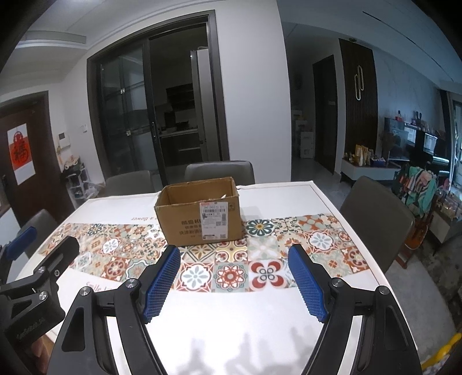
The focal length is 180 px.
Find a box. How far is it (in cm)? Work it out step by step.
Location: (196, 213)
Endpoints: (157, 217), (239, 207)
Span in pixels = √((239 − 157)² + (217 − 207)²) = 83 px
True span ≈ 22.6 cm
Distance = focal length × true span / span in pixels = 180 × 22.6 / 83 = 49.0 cm
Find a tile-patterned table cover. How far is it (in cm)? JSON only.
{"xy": [114, 251], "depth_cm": 49.6}
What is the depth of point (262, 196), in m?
0.751
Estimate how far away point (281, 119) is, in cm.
142.7
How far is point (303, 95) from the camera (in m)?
3.154
